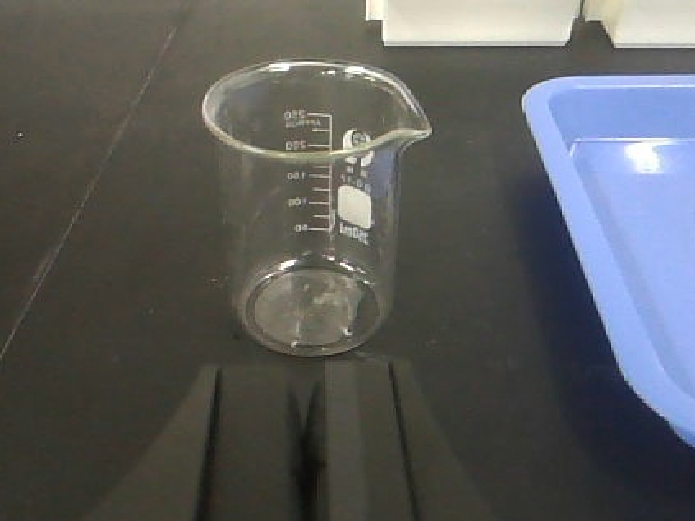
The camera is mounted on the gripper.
Is the point at <140, 303> out past 86 centimeters from the camera? Return a boolean. false
Is the point at <446, 321> out past 20 centimeters from the camera? Return a boolean. true
Is the point at <13, 101> out past 23 centimeters from the camera? Return a boolean. true
Is the point at <71, 258> out past 16 centimeters from the camera? Return a boolean. true
